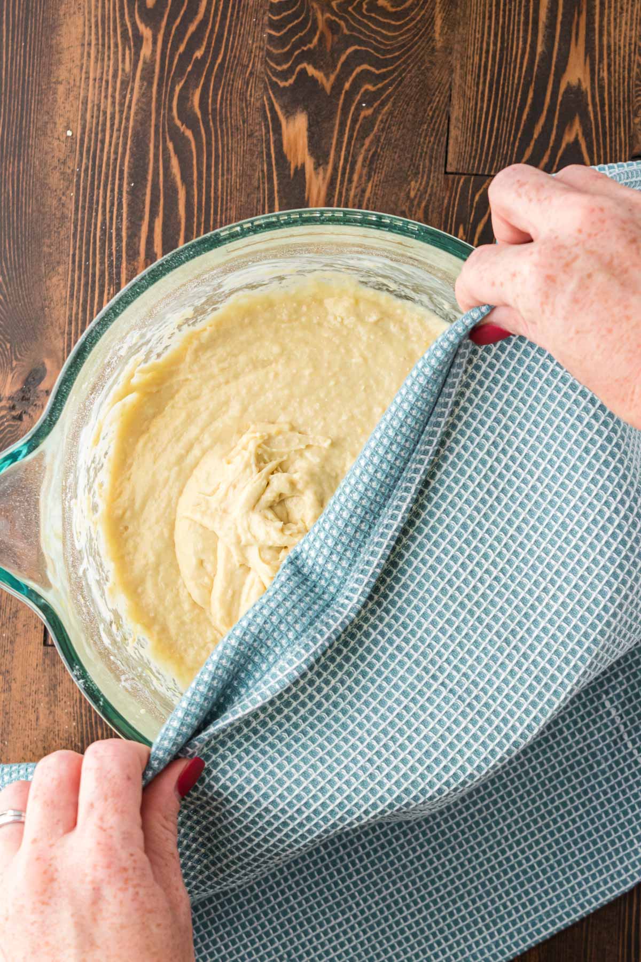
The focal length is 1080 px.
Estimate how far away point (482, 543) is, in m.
0.325
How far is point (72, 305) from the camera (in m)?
0.447
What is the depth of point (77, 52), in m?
0.448
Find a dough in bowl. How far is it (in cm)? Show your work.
Location: (241, 450)
Edges: (126, 618), (357, 283)
Apparent size = √((357 - 126)² + (618 - 283)²) = 407 px
True size ≈ 16.0 cm
Distance = focal length × true size / apparent size = 1080 × 16.0 / 407 = 42.5 cm
